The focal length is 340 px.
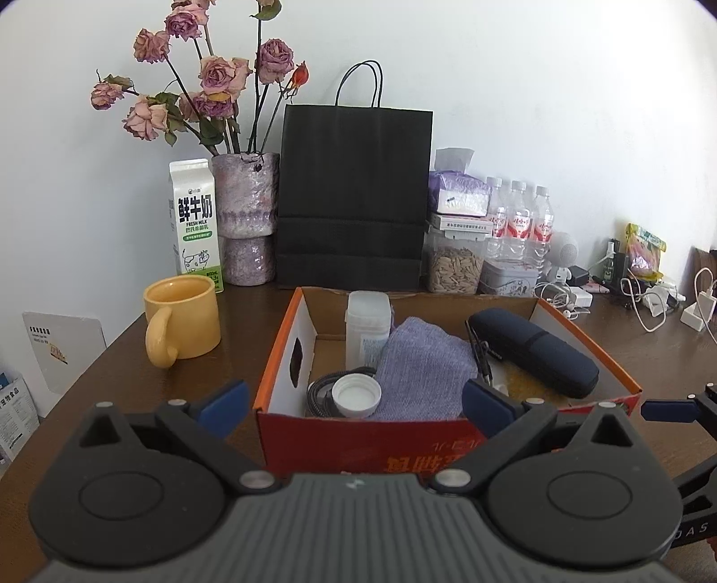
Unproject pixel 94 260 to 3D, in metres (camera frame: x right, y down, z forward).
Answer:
(-0.677, -0.100, 0.667)

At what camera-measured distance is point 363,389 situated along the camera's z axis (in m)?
0.28

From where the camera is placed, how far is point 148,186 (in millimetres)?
613

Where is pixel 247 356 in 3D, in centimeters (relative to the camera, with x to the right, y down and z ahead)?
(-13.2, 7.0, 38.7)

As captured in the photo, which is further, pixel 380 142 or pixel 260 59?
pixel 380 142

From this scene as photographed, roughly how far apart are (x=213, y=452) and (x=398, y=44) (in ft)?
2.40

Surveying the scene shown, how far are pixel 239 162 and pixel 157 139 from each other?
0.907 feet

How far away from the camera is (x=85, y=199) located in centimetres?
60.6

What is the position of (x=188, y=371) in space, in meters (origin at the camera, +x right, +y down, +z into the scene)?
(-0.193, 0.084, 0.347)

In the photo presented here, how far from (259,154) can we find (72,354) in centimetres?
88.6

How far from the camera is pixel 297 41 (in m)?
0.52

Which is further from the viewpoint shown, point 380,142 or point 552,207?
point 552,207

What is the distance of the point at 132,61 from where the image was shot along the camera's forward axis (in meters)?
0.49

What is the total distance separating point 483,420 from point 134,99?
0.85m

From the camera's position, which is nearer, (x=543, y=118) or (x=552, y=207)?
(x=543, y=118)

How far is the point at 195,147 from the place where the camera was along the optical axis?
0.59 metres

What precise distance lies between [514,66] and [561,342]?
2.076 feet

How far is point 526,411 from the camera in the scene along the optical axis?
0.310 feet

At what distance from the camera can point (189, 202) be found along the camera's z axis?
477mm

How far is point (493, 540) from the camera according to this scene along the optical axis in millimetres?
40

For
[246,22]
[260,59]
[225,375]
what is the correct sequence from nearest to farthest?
[225,375] → [260,59] → [246,22]

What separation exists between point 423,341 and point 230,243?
41.8cm

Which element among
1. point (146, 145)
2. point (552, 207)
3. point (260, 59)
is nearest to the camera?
point (260, 59)
